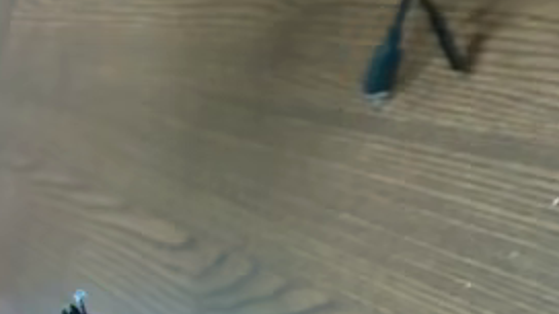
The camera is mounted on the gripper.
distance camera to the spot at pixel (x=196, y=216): 43.4 centimetres.
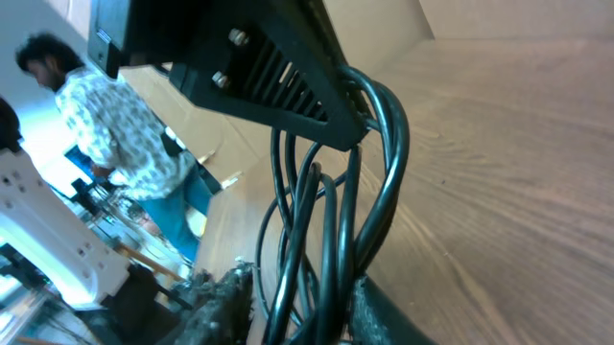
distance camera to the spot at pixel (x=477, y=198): 36.2 centimetres.
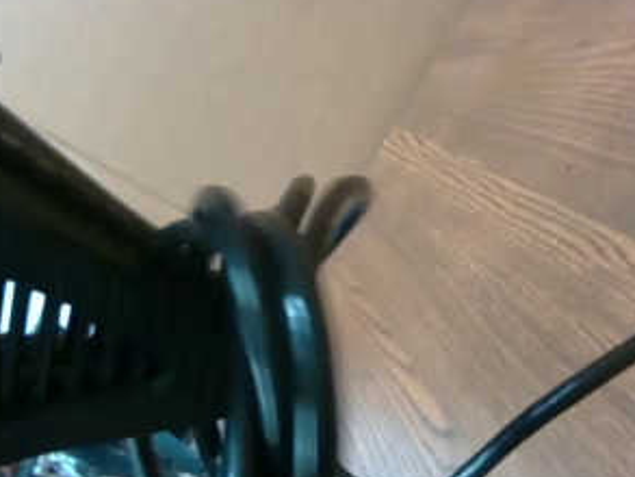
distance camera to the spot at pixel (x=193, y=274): 11.2 centimetres.
